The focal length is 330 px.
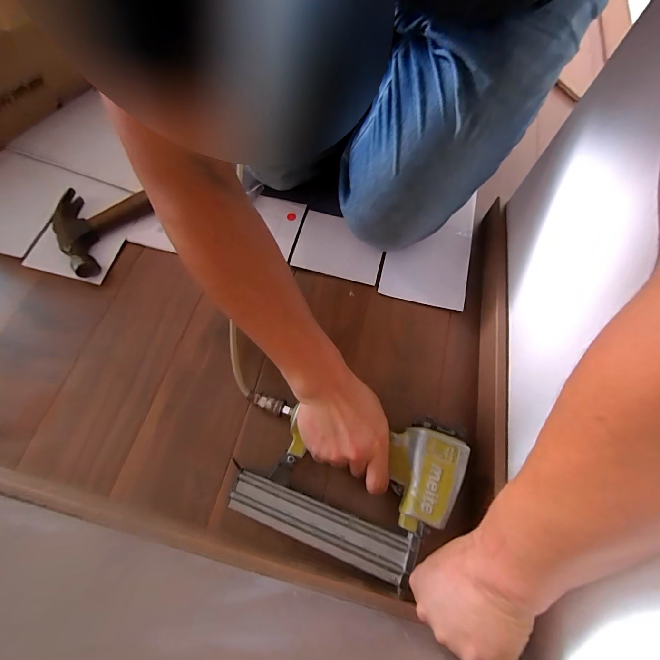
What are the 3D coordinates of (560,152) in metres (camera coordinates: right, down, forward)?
(0.271, -0.208, 0.391)

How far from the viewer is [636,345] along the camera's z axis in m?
0.130

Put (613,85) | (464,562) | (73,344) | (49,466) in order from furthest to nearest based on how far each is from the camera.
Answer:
(73,344), (49,466), (613,85), (464,562)

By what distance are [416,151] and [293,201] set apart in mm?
228

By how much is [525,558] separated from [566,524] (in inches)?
2.26

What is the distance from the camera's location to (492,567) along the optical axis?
250 millimetres

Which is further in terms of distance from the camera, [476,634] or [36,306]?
[36,306]

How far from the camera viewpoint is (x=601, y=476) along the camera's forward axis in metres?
0.155

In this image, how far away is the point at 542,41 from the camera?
13.93 inches

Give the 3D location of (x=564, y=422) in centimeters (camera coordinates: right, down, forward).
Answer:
(12.4, 4.9, 17.6)

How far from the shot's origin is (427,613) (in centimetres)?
27.2

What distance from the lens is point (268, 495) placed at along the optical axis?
0.377 meters

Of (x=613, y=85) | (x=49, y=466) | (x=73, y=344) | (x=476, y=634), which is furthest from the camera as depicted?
(x=73, y=344)

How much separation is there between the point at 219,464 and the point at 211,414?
0.210 feet

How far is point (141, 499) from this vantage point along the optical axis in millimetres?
388

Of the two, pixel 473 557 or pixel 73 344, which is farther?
pixel 73 344

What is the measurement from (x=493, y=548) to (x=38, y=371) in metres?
0.551

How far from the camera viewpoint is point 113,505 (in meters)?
0.386

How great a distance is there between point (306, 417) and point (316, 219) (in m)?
0.356

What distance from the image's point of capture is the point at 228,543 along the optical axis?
1.253 ft

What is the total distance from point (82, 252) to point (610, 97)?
672mm

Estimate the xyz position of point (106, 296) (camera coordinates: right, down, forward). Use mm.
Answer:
(-329, -49, 490)

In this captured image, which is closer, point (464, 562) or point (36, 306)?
point (464, 562)
